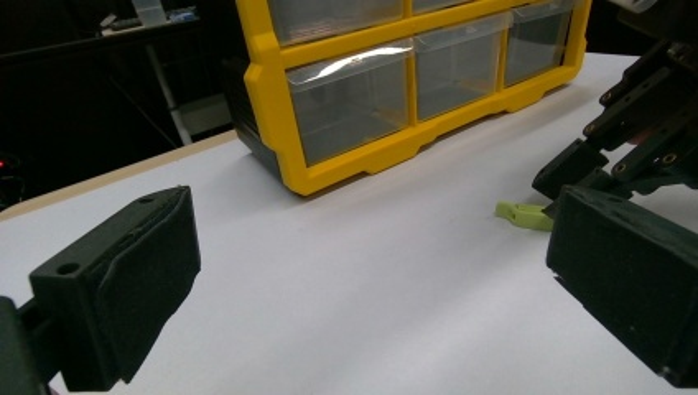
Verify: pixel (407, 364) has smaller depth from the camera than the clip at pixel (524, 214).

yes

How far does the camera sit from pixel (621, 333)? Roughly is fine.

3 in

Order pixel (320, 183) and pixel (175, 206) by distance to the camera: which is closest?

pixel (175, 206)

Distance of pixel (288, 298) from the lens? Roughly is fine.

9 in

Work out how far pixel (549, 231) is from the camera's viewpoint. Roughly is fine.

9 in

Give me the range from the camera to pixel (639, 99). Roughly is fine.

8 in

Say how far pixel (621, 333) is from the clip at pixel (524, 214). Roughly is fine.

7 in

